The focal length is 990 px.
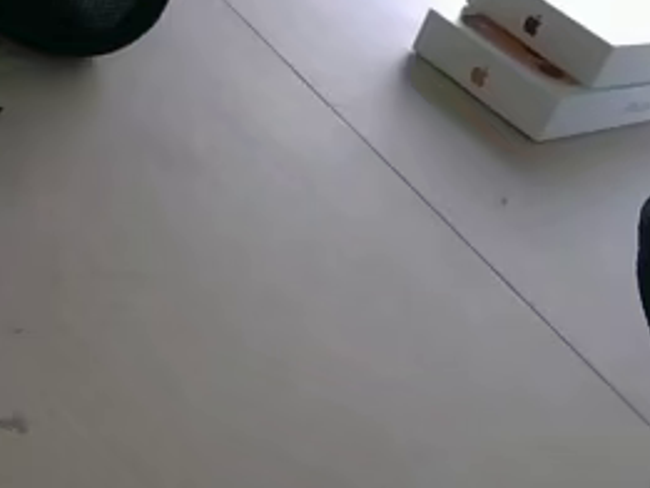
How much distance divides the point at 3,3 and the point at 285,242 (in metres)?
0.158

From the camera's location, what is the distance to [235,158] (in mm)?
401

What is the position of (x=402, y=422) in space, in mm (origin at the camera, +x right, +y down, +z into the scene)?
(23, 54, 313)

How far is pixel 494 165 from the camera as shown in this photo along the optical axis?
1.559 feet

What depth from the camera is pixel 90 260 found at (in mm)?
318

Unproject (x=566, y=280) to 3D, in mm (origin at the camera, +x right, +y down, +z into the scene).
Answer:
(96, 14, 414)

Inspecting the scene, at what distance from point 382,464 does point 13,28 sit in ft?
0.771

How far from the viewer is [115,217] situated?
1.119 feet

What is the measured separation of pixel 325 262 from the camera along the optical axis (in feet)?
1.199

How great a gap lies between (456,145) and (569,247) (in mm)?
76

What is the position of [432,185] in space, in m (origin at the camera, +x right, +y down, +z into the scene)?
(0.046, -0.026, 0.440)

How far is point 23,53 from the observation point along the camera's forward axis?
1.319 ft

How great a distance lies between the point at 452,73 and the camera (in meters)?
0.536

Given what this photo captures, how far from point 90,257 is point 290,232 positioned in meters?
0.083

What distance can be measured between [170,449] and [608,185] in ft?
0.994

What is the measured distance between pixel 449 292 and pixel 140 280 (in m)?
0.122

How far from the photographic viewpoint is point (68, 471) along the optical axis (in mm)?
250

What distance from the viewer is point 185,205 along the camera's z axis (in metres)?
0.362
